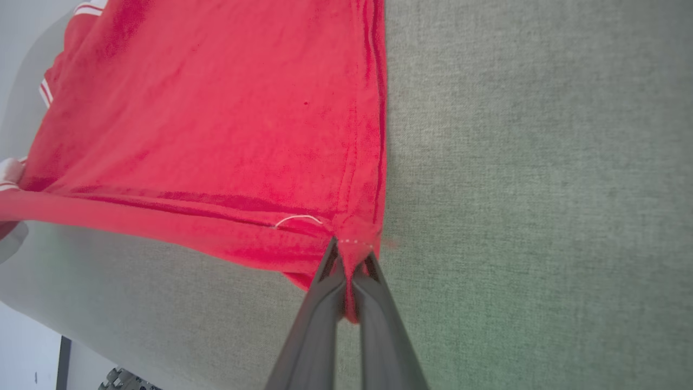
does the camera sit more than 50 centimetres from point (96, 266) No.
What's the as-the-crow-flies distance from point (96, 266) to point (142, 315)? 9.1 centimetres.
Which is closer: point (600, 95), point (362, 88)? Point (600, 95).
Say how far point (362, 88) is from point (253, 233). 11.9 centimetres.
